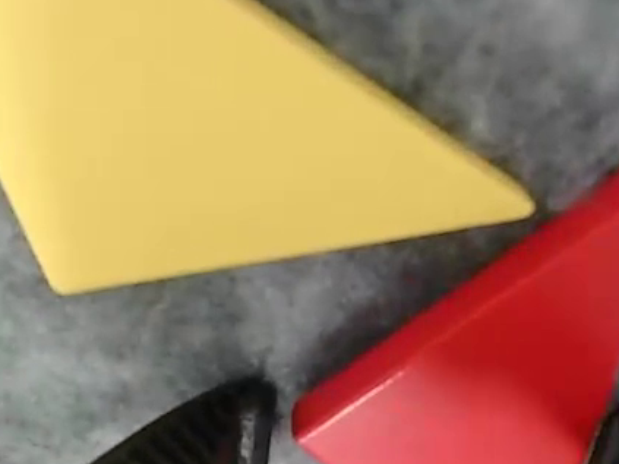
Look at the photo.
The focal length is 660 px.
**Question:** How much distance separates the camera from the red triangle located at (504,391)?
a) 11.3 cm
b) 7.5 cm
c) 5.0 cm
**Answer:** a) 11.3 cm

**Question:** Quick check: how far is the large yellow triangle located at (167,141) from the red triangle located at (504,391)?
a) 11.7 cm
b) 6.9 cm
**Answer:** b) 6.9 cm

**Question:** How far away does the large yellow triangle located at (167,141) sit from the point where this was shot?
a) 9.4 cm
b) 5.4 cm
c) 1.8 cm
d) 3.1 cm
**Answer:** a) 9.4 cm

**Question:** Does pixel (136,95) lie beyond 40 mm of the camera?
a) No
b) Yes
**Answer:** b) Yes

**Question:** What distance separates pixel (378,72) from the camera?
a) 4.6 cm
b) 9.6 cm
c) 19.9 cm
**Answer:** b) 9.6 cm

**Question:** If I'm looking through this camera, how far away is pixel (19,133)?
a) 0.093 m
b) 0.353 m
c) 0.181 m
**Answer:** a) 0.093 m

